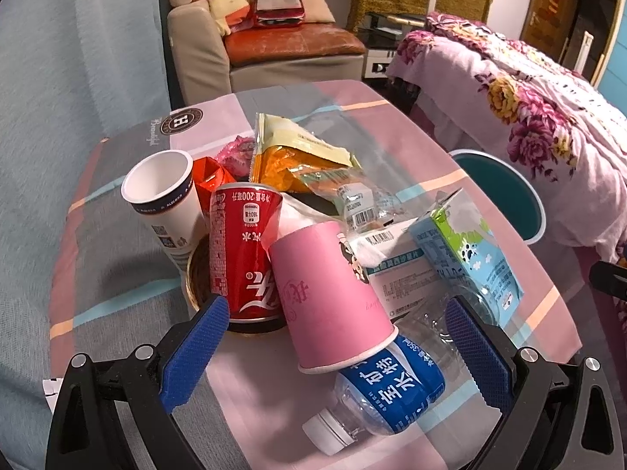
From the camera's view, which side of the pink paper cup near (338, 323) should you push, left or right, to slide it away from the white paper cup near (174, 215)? left
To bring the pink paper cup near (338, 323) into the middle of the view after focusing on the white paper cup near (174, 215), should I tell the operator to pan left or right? right
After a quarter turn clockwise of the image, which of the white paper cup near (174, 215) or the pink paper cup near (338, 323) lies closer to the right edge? the white paper cup
